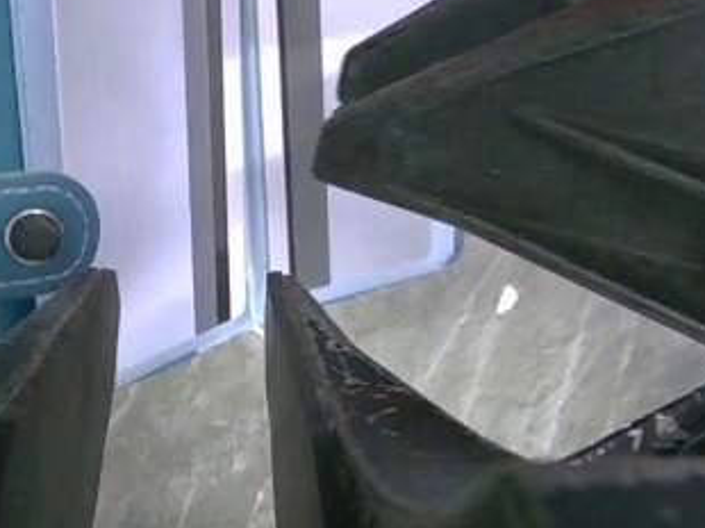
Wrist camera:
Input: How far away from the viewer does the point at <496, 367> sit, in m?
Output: 0.313 meters
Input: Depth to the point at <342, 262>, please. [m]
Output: 0.243 meters
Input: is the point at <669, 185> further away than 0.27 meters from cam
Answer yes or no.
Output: No
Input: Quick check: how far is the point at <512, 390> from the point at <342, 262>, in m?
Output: 0.107 meters
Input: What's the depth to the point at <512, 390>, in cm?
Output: 32.2 centimeters
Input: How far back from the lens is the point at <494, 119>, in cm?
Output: 15.1 centimeters
